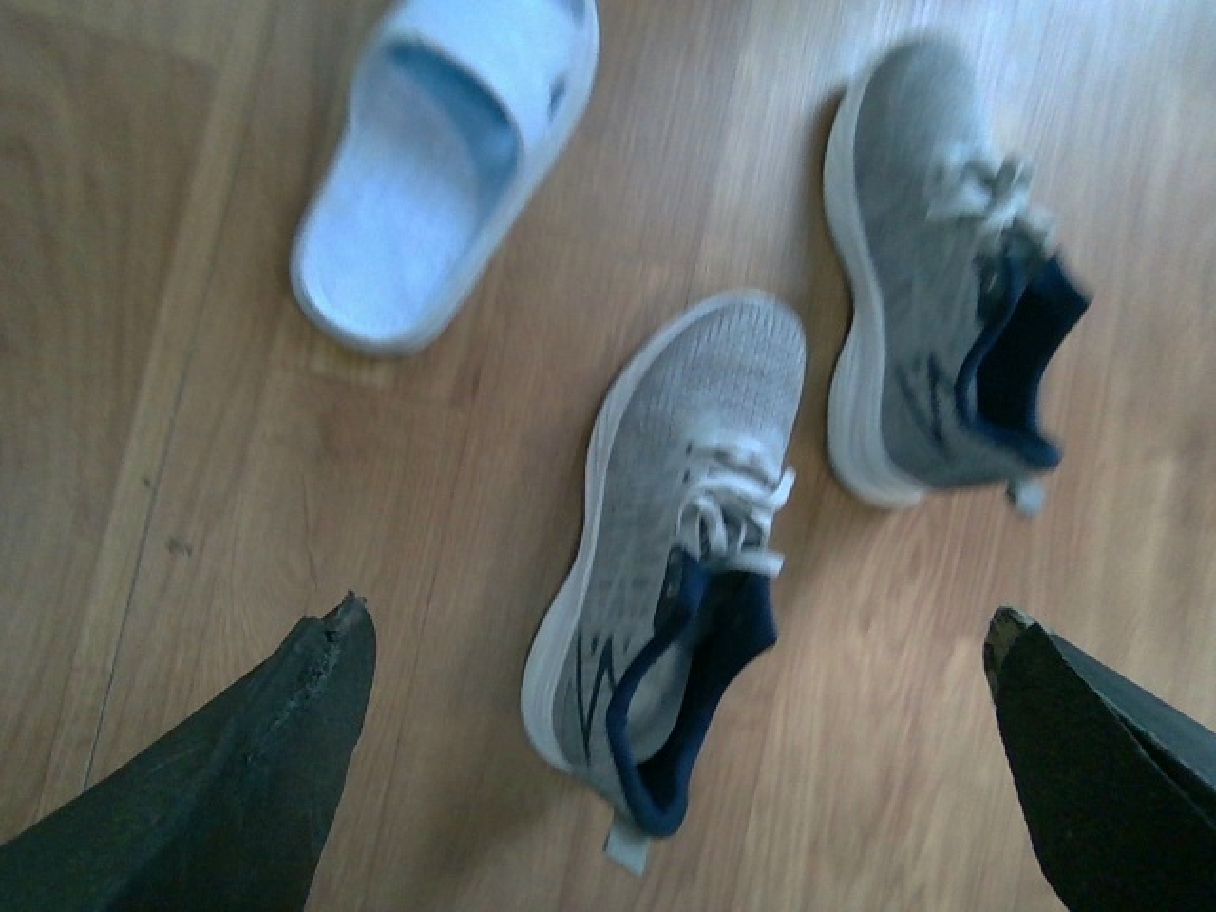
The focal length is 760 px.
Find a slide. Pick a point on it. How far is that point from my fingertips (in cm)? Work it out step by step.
Where the fingertips would meet: at (675, 623), depth ≈ 10.2 cm
Slide: at (447, 164), depth ≈ 34.9 cm
Forward = object depth - fingertip depth = 34.9 - 10.2 = 24.7 cm
Right of the fingertips ≈ -8.3 cm
Down from the fingertips ≈ -16.0 cm
Distance = √(forward² + right² + down²) = √(24.7² + (-8.3)² + (-16.0)²) = 30.6 cm
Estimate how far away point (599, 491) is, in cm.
36.3
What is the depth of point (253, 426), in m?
0.353
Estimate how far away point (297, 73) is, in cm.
35.0
